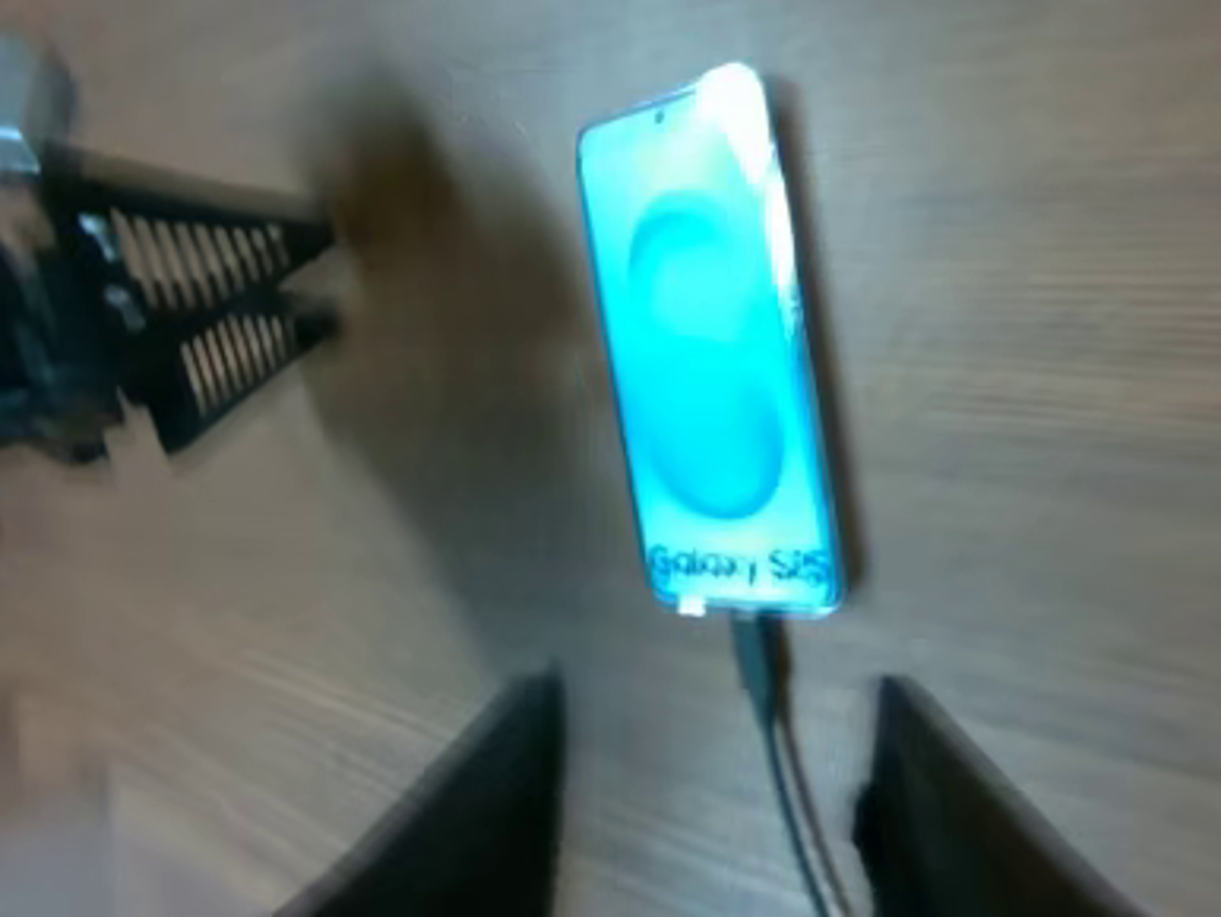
### Along the viewing direction, how far away is the phone?
It's roughly 29.2 cm from the lens.

### Actual length of the phone, please.
15.0 cm, roughly.

